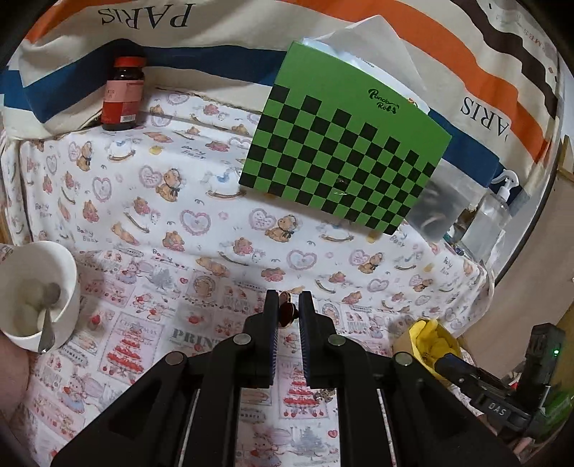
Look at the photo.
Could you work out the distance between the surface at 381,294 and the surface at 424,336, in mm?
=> Around 108 millimetres
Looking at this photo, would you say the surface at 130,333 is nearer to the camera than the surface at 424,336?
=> Yes
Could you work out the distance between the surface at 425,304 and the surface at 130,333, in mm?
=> Around 469 millimetres
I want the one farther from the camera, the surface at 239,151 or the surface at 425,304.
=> The surface at 425,304
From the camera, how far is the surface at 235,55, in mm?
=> Around 204 millimetres
